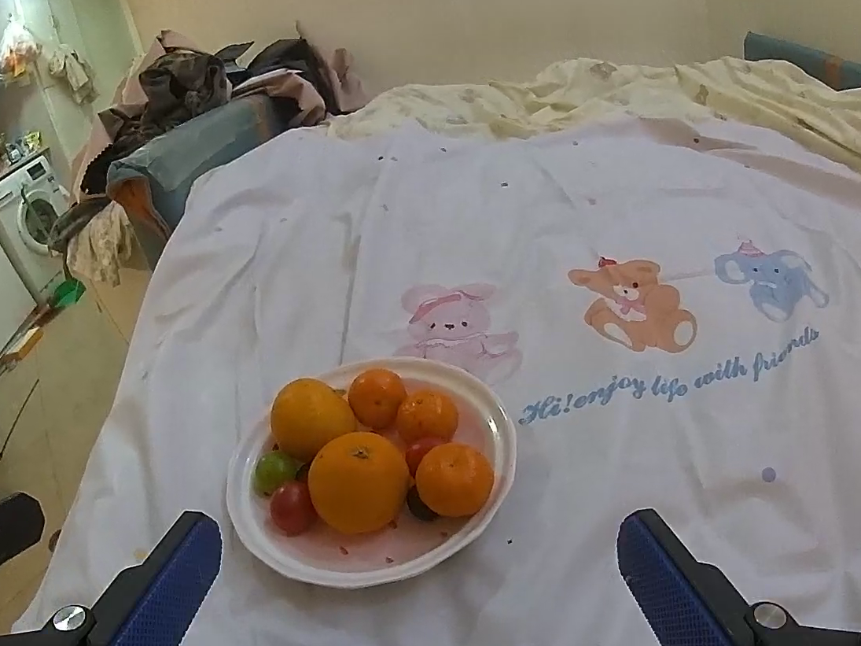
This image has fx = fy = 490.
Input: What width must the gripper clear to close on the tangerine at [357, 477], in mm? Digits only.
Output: 61
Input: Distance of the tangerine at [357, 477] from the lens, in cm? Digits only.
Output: 27.6
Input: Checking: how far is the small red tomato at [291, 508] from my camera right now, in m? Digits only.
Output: 0.293
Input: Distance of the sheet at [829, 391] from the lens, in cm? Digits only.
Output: 26.8
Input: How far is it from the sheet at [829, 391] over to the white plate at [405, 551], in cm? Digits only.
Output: 33.0
